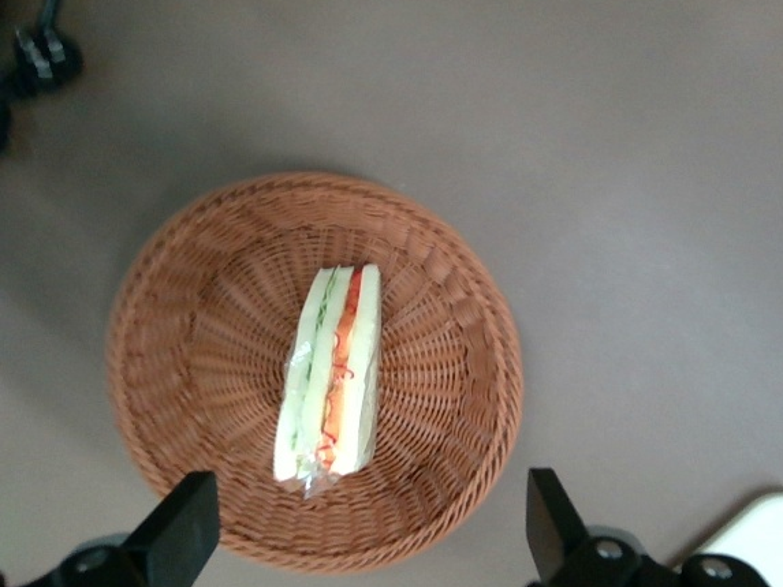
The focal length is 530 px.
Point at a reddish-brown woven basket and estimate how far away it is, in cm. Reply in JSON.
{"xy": [213, 292], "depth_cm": 39.9}
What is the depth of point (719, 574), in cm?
9.6
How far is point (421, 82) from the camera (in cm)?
38.2
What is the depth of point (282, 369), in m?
0.409
